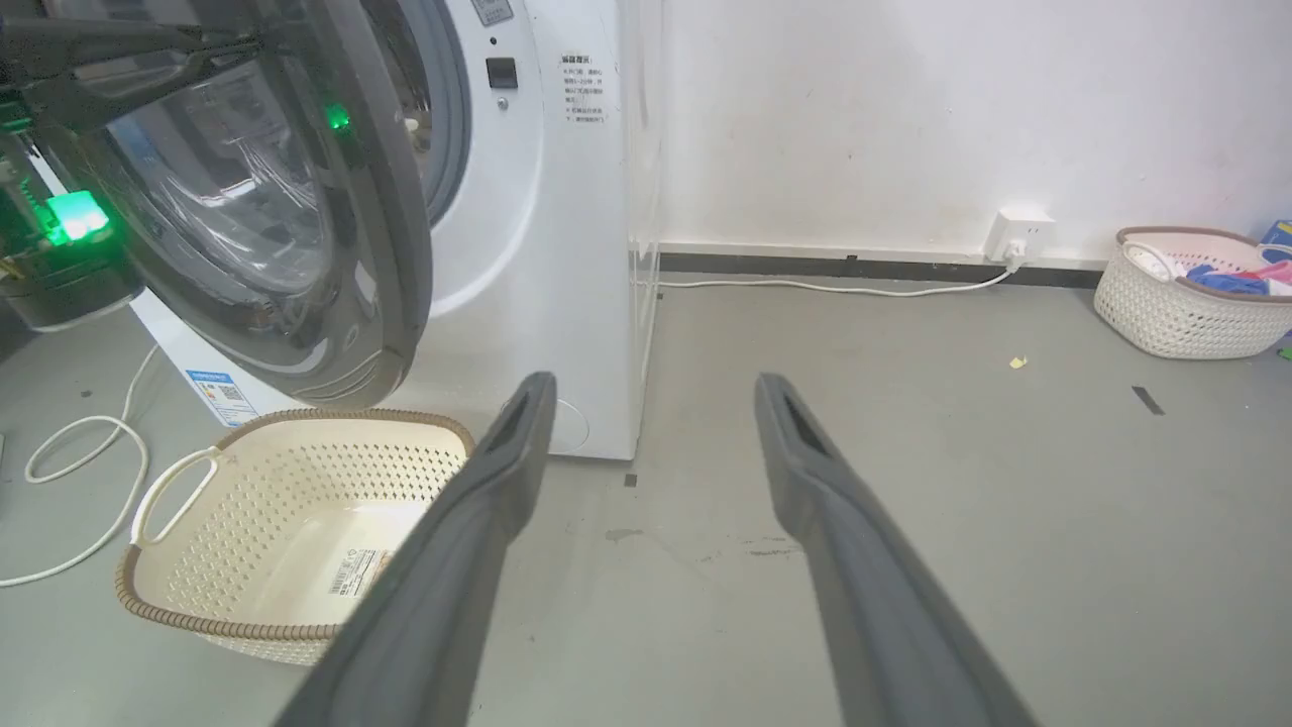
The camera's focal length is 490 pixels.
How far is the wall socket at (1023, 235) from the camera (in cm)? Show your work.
Real size ≈ 12.1 cm
Opposite edges: (988, 235), (1055, 235)
Apparent size = 1055 - 988 = 67 px
Depth = focal length * real size / apparent size = 490 * 12.1 / 67 = 88.5 cm
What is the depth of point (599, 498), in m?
0.654
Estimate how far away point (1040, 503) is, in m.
0.629
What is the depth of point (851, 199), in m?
0.945
